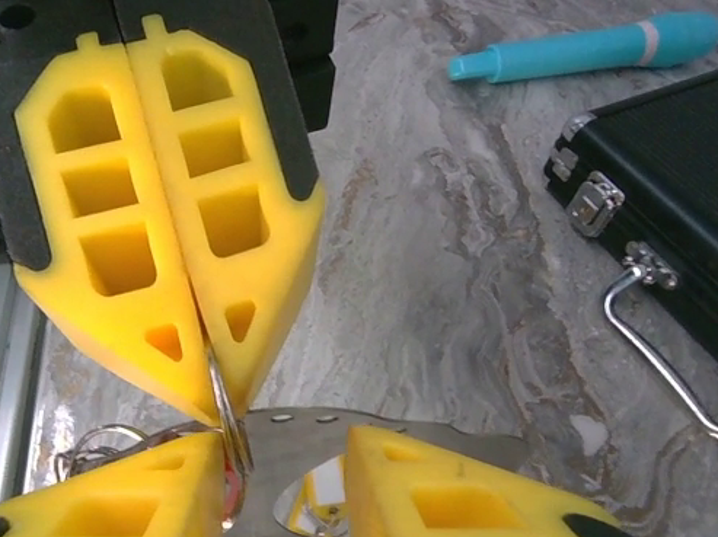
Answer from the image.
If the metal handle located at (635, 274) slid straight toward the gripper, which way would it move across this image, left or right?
left

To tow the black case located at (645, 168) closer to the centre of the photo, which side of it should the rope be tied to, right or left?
left

